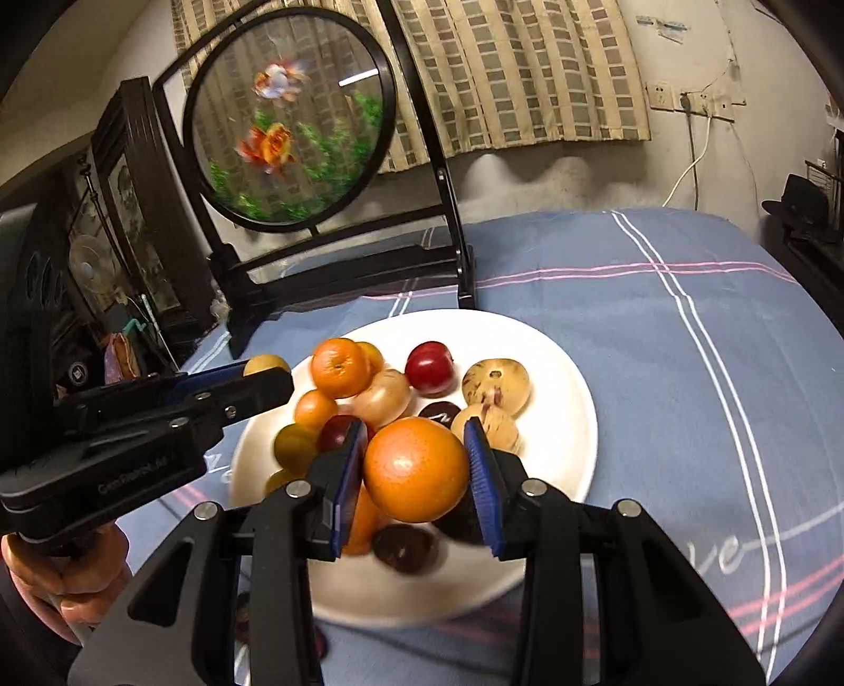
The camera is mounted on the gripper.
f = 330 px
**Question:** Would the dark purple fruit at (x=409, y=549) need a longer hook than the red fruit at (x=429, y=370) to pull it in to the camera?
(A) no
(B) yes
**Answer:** A

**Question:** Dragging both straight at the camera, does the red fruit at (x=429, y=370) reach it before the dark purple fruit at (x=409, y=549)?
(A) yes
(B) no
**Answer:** B

